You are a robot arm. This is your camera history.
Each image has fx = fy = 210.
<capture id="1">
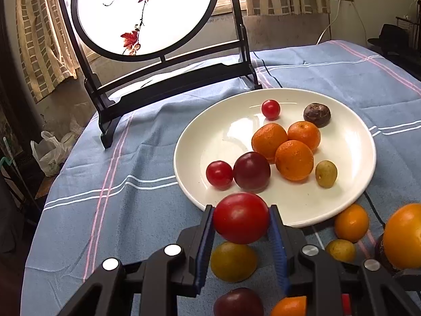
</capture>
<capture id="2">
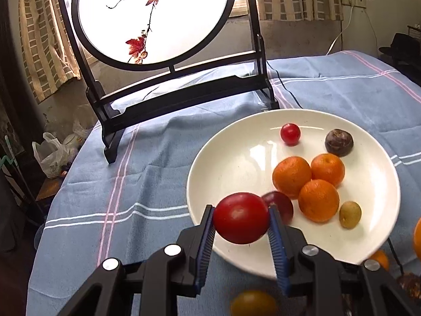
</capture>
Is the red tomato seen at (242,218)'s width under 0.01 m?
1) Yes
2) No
2
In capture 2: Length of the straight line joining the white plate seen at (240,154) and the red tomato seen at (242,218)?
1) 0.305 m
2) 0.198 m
2
